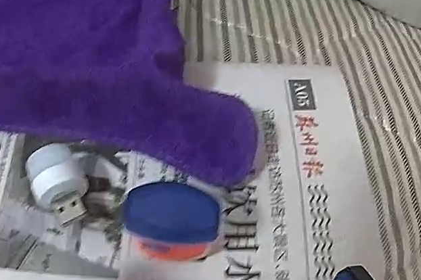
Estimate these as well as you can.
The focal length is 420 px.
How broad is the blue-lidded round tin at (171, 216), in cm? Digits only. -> 3.7
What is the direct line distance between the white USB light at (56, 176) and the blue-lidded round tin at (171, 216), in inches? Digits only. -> 2.1
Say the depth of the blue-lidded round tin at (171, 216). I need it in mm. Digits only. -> 149
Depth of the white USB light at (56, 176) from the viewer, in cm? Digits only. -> 17.0
